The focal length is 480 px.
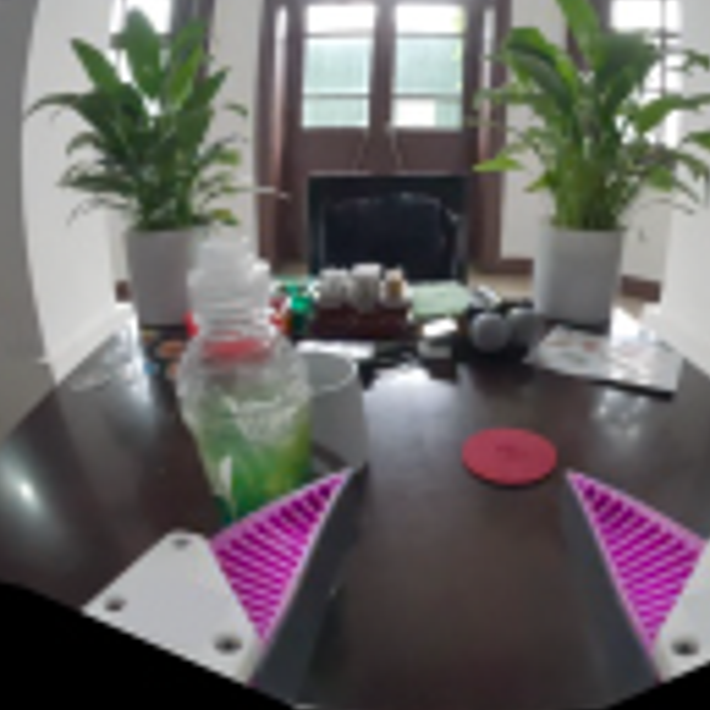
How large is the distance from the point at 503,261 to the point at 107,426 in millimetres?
3407

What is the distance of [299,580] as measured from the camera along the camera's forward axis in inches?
3.91

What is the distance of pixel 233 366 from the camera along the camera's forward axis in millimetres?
218

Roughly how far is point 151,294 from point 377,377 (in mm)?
416

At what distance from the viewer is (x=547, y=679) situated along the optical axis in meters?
0.215

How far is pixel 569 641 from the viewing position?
9.38 inches

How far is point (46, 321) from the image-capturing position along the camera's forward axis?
4.211 ft

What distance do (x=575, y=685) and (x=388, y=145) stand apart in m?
3.800

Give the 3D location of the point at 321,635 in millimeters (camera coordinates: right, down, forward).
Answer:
(-30, 179, 267)

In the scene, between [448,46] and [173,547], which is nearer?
[173,547]

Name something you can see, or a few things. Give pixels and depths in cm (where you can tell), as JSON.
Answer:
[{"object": "dark round table", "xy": [415, 613], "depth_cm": 28.0}, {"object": "small red coaster", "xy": [514, 459], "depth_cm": 41.6}, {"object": "clear cup", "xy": [338, 404]}]

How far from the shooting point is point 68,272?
4.521 ft

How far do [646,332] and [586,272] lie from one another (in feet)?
0.471

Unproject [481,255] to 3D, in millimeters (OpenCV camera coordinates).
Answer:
(951, -749, 3509)

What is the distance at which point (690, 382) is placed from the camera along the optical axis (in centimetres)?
51.0

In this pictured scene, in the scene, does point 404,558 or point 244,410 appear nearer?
point 244,410

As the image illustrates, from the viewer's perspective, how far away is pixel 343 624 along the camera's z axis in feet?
0.902

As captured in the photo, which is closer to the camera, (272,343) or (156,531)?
(272,343)
